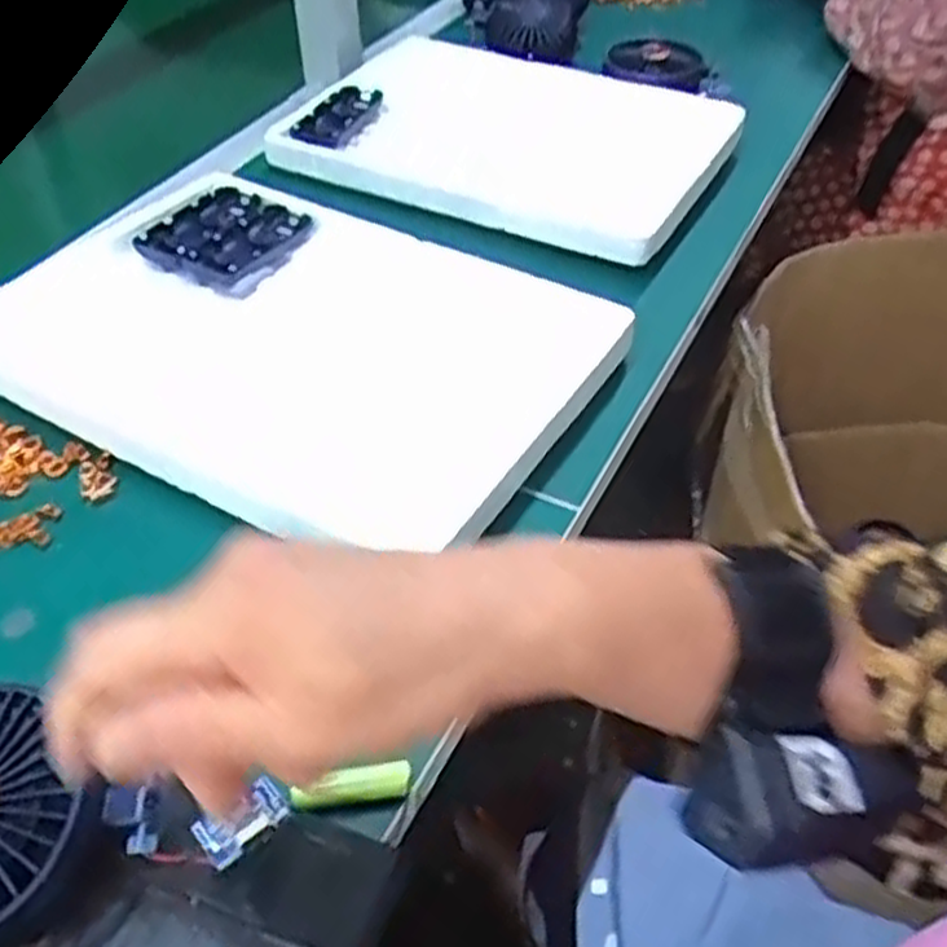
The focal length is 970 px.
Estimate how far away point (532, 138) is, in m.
0.745
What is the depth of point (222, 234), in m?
0.659
